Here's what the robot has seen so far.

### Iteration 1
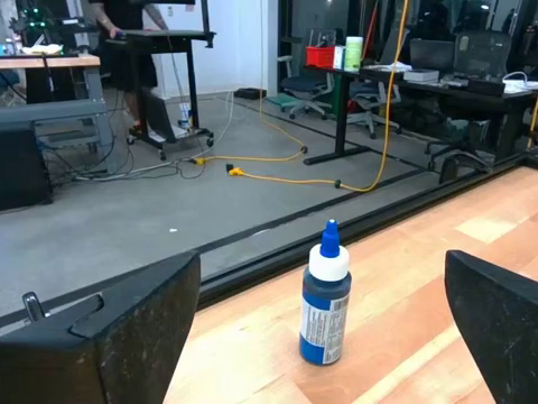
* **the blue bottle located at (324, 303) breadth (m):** 0.03

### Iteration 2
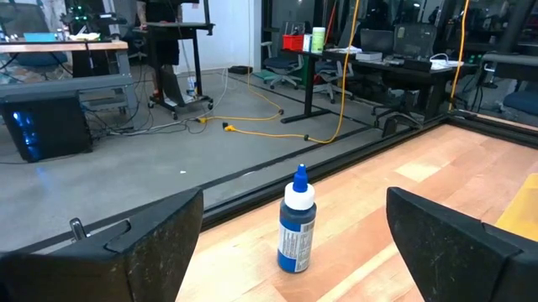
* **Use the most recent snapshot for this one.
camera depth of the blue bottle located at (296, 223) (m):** 0.25
